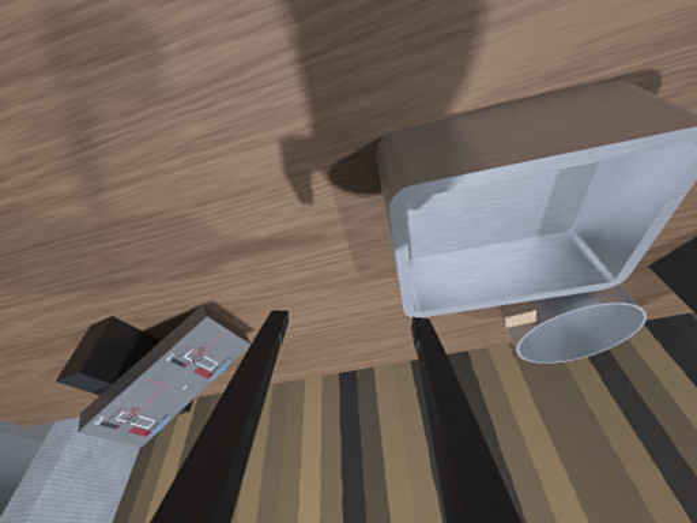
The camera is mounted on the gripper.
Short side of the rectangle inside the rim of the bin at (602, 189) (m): 0.100 m
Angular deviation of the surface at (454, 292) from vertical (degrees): 0 degrees
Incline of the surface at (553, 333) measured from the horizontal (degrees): 87 degrees
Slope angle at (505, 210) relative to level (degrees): 0 degrees
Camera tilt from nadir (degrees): 46 degrees
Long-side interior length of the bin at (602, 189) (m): 0.133 m
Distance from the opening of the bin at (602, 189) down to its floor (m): 0.053 m
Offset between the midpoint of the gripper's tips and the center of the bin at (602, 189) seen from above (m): 0.104 m
